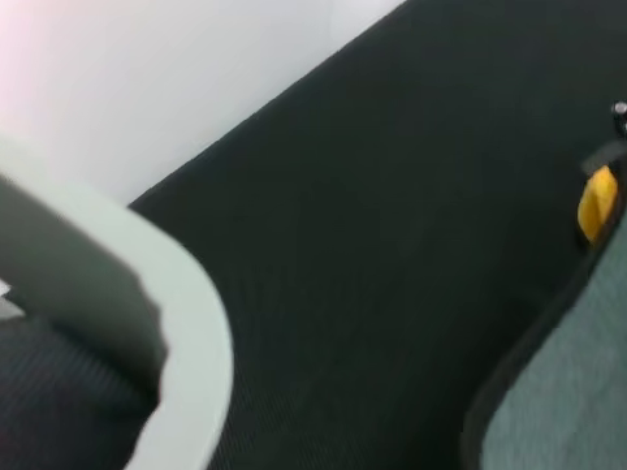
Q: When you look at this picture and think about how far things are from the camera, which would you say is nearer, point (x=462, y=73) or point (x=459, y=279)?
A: point (x=459, y=279)
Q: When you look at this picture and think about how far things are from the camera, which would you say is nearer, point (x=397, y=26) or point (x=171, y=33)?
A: point (x=171, y=33)
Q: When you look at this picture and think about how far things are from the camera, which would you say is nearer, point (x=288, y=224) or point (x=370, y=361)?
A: point (x=370, y=361)
